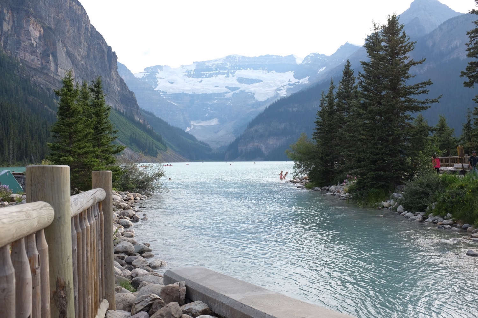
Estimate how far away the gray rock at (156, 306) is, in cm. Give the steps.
Edge pixels: (148, 312), (163, 301)
Actual span: about 30.6 cm
Span in pixels = sqrt((163 - 148)^2 + (312 - 301)^2) = 19 px
Focal length: about 360 px
Depth = focal length * actual span / span in pixels = 360 * 30.6 / 19 = 579.8 cm
